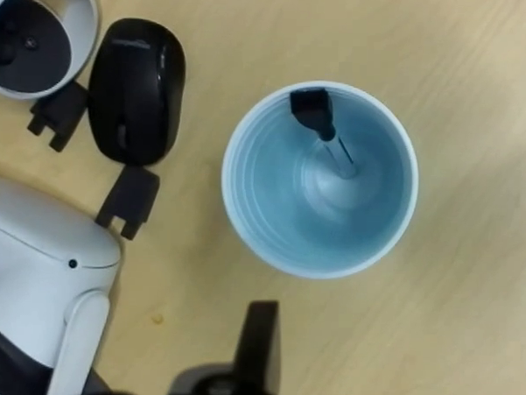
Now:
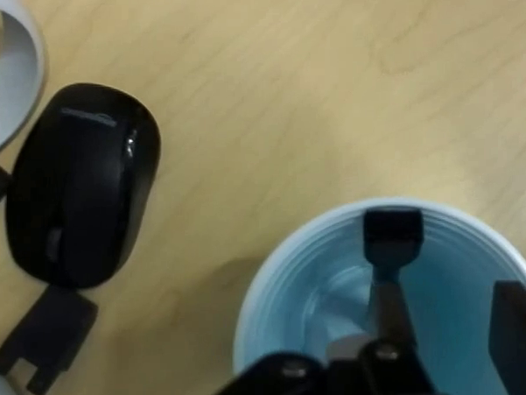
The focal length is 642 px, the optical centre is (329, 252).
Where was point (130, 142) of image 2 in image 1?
[162, 57]
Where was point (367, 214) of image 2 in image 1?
[291, 95]
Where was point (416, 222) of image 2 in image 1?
[324, 96]
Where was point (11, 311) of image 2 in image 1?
[104, 185]
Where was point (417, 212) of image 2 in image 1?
[323, 90]
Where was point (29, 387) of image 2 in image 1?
[122, 234]
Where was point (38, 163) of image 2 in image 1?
[104, 80]
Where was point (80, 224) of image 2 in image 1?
[137, 120]
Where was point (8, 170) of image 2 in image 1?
[86, 87]
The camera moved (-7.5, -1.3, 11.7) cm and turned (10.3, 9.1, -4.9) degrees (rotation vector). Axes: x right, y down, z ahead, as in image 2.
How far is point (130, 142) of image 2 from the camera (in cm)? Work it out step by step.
In image 1: (162, 57)
Lens distortion: small
Corrected for the turn = (162, 57) rotated by (-10.3, -9.1, 4.9) degrees = (70, 153)
Disparity in x = 70 - 130 = -60 px
Pixels from centre = 70 - 329 = -259 px
Depth = (focal length * move right - pixels from centre * move ahead) / disparity = (642 * (-7.5) - (-259) * 11.7) / (-60) = (-4815 - (-3030.3)) / (-60) = -1784.7 / (-60) = 29.7 cm
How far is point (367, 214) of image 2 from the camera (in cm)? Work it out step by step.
In image 1: (291, 95)
Lens distortion: small
Corrected for the turn = (291, 95) rotated by (-10.3, -9.1, 4.9) degrees = (198, 205)
Disparity in x = 198 - 367 = -169 px
Pixels from centre = 198 - 329 = -131 px
Depth = (focal length * move right - pixels from centre * move ahead) / disparity = (642 * (-7.5) - (-131) * 11.7) / (-169) = (-4815 - (-1532.7)) / (-169) = -3282.3 / (-169) = 19.4 cm
